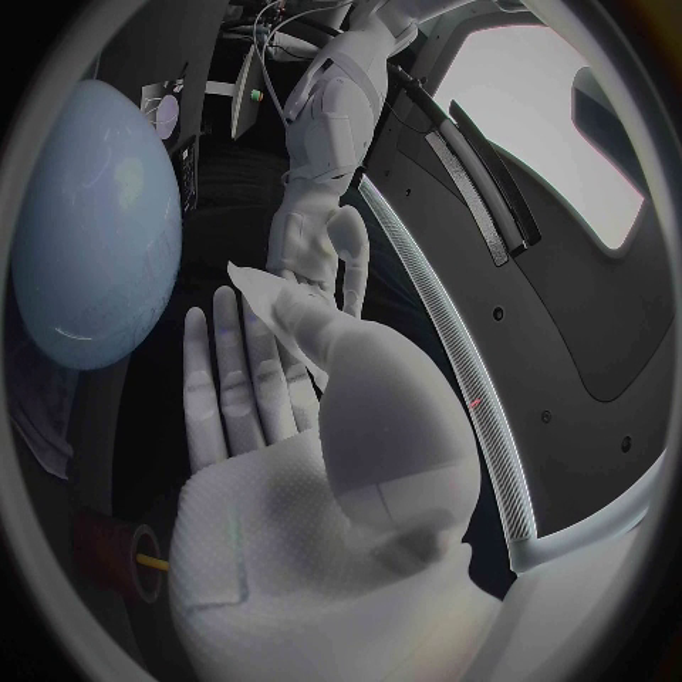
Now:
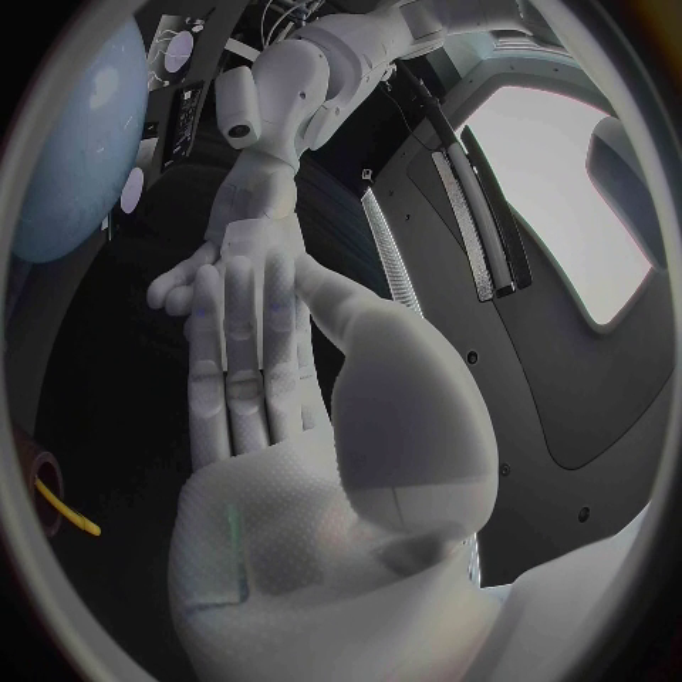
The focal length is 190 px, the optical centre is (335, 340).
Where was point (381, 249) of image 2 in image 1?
[390, 233]
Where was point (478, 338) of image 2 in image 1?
[501, 296]
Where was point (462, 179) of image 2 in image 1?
[459, 154]
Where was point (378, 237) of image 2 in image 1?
[384, 222]
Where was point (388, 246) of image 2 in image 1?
[396, 228]
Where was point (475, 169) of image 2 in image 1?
[469, 141]
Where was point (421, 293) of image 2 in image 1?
[437, 264]
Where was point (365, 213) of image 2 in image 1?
[366, 201]
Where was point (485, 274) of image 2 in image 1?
[497, 239]
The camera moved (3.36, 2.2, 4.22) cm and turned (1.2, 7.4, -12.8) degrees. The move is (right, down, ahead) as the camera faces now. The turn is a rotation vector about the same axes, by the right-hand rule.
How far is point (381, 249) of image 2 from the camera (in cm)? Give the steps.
Match in image 1: (390, 233)
Lens distortion: too large to triangulate
Estimated depth: about 198.2 cm
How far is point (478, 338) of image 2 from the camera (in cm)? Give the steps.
Match in image 1: (501, 296)
Lens distortion: too large to triangulate
Estimated depth: about 114.9 cm
